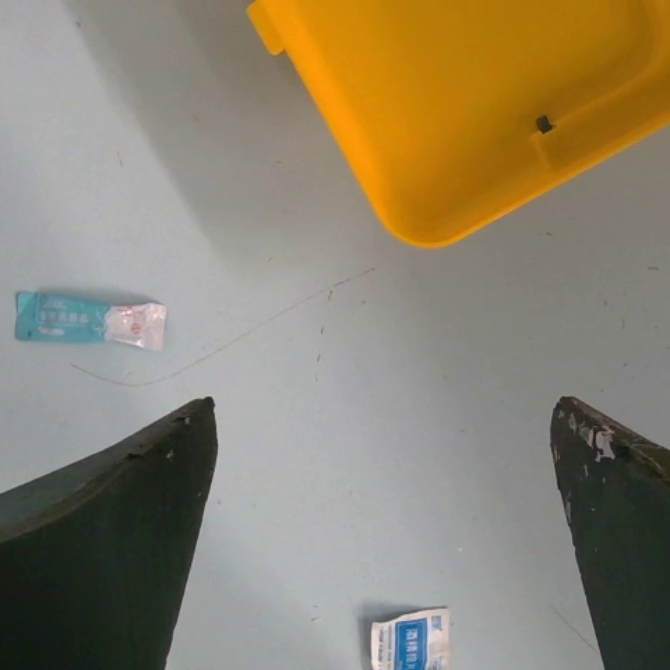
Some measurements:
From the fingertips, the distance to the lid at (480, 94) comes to 0.160 m.
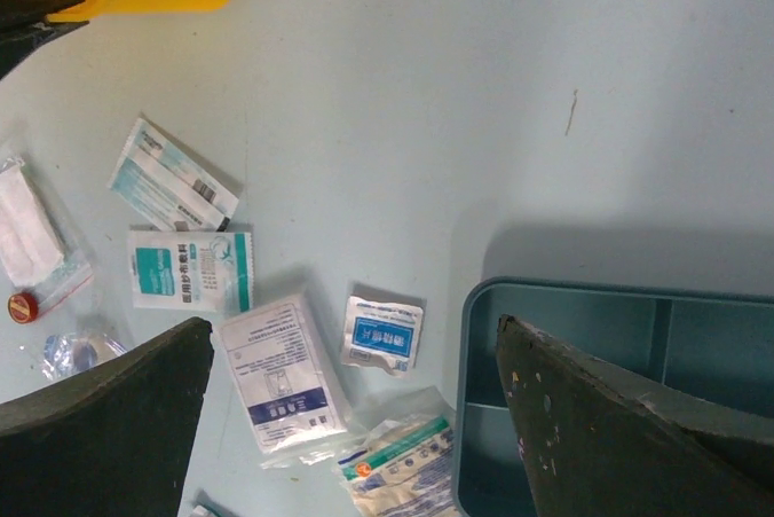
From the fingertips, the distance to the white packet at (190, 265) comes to 0.240 m.
